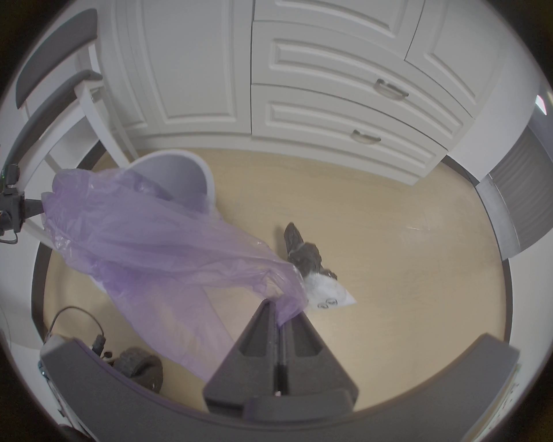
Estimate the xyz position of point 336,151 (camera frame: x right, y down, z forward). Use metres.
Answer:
(0.227, -0.267, 0.514)

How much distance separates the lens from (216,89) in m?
0.343

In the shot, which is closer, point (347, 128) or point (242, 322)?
point (242, 322)

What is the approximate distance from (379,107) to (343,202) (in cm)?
33.3

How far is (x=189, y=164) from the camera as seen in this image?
8.19 inches

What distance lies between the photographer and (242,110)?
1.336 ft

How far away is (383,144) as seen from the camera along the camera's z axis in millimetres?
438

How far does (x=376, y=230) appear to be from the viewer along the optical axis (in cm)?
44.3

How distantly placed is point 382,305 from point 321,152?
55.5 centimetres

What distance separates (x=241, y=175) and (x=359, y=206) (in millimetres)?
429

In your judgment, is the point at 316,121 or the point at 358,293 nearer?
the point at 358,293

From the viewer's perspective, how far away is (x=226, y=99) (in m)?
0.374

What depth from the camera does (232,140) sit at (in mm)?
522

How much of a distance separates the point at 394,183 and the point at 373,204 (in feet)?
0.743

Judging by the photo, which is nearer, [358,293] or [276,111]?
[358,293]

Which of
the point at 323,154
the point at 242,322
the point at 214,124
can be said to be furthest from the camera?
the point at 323,154

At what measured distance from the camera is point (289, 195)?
475 mm

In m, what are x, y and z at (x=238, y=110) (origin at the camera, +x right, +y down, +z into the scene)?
(-0.122, -0.360, 0.407)

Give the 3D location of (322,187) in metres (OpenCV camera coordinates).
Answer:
(0.161, -0.119, 0.505)

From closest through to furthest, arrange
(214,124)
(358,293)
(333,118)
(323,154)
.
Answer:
(358,293) < (333,118) < (214,124) < (323,154)

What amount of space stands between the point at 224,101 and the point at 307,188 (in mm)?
398

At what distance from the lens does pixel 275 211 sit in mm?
443

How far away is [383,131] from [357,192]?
24.0cm
